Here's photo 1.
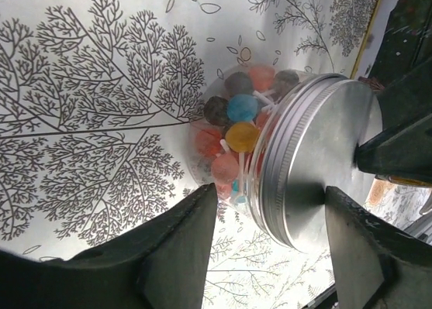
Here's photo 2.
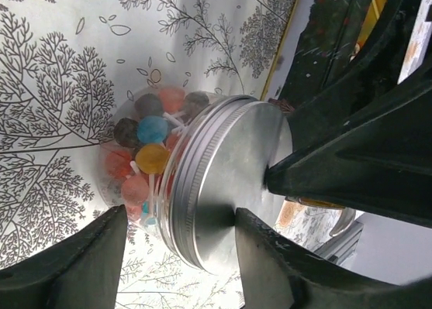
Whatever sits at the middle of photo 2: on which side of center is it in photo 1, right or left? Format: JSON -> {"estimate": "right"}
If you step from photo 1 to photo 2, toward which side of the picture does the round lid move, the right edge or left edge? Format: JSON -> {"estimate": "left edge"}
